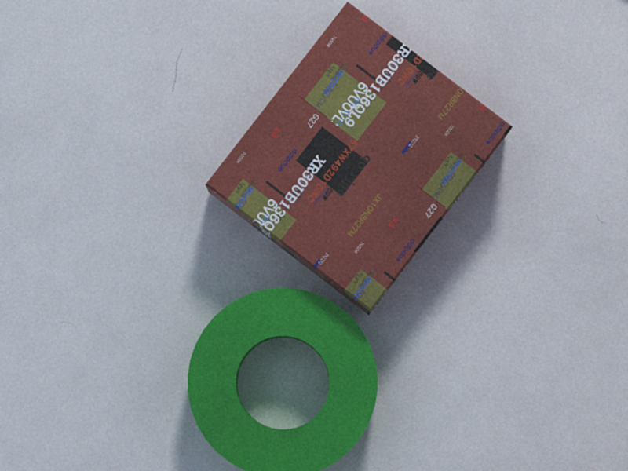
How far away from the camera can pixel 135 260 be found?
76.1 centimetres

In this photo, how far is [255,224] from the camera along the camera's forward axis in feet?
2.439

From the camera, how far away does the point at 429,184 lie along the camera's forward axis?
0.736 metres

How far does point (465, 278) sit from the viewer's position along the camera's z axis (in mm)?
761

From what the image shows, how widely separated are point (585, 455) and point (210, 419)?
13.2 cm

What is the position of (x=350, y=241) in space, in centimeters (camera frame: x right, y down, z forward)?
(1.2, 0.2, 73.4)

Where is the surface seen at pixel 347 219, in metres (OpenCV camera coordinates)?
(0.011, -0.005, 0.735)

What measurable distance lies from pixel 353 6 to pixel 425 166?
6.0 cm

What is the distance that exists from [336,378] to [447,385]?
0.043m

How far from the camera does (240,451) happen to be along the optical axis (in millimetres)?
737

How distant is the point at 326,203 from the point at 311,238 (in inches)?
0.51

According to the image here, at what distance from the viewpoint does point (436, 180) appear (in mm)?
736

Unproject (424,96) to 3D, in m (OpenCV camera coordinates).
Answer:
(0.038, -0.047, 0.738)

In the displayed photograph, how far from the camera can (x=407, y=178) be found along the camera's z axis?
0.736 metres

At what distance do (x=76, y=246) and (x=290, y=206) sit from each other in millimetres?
81

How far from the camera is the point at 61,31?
0.768 meters

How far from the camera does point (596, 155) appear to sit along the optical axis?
764 millimetres

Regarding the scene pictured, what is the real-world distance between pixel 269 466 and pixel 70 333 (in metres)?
0.086
